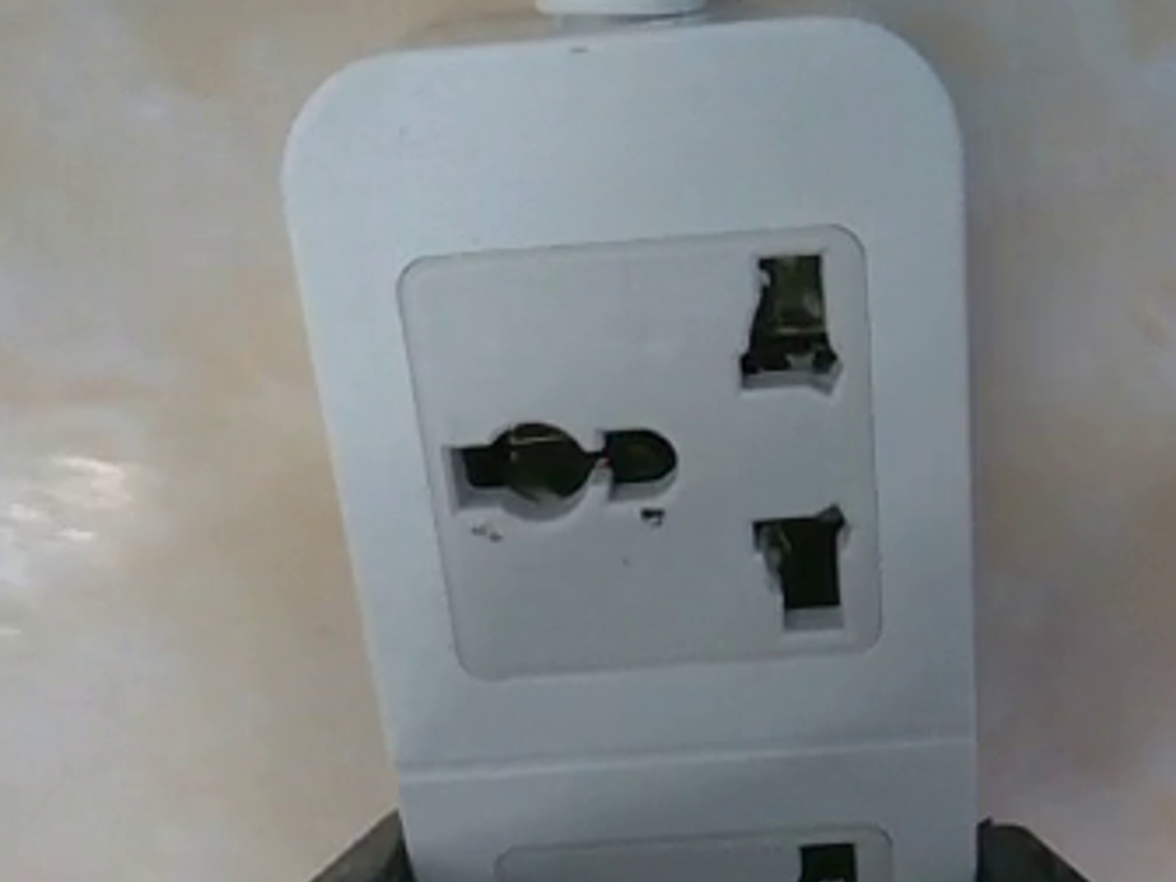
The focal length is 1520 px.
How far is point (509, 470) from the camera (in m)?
0.116
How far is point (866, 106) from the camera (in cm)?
10.3
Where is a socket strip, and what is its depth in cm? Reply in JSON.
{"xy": [624, 218], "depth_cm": 10.6}
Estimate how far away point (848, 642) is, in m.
0.120
